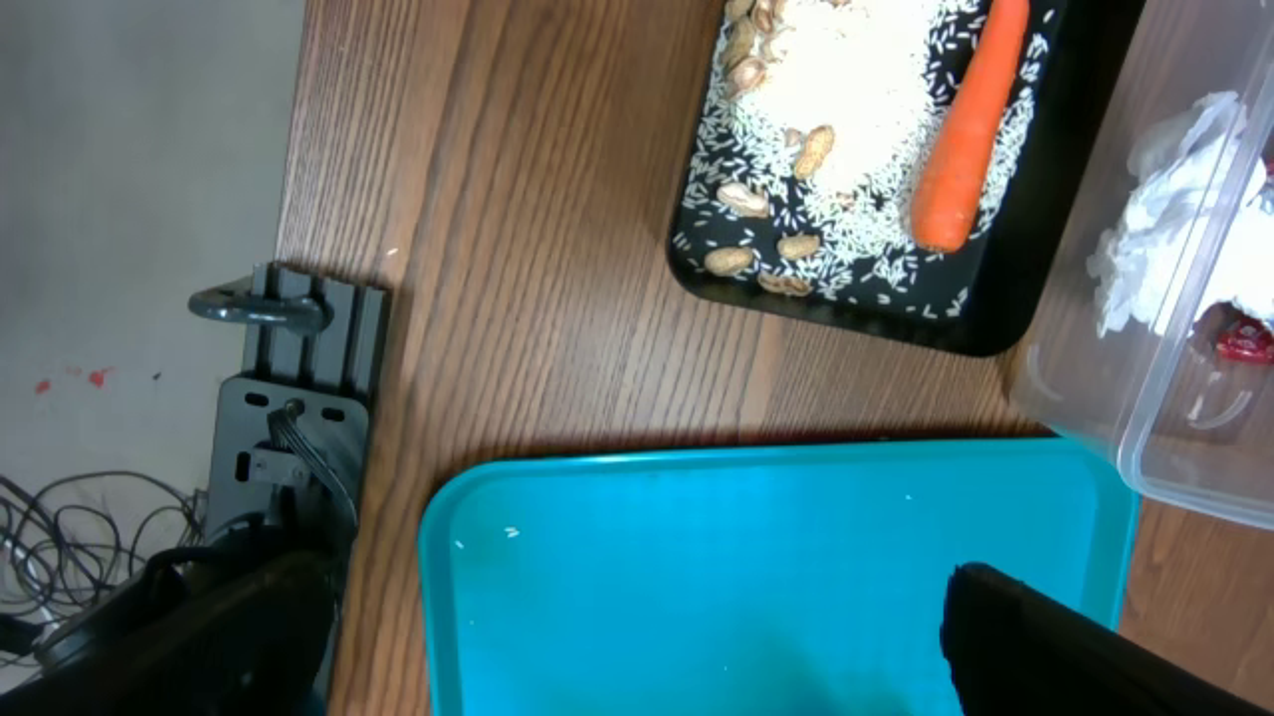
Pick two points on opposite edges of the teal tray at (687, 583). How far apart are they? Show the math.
Physical size ≈ 41.6 cm
Edges: (424, 591), (1126, 572)
Size in the image = √((1126 - 424)² + (591 - 572)²) = 702 px
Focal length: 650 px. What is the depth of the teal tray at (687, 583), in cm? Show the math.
Depth = focal length · physical size / size in the image = 650 · 41.6 / 702 = 38.5 cm
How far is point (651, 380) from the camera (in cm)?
34.8
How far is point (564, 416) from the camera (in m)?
0.35
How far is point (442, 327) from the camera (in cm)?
33.0
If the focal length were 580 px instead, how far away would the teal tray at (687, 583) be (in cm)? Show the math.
Depth = focal length · physical size / size in the image = 580 · 41.6 / 702 = 34.4 cm
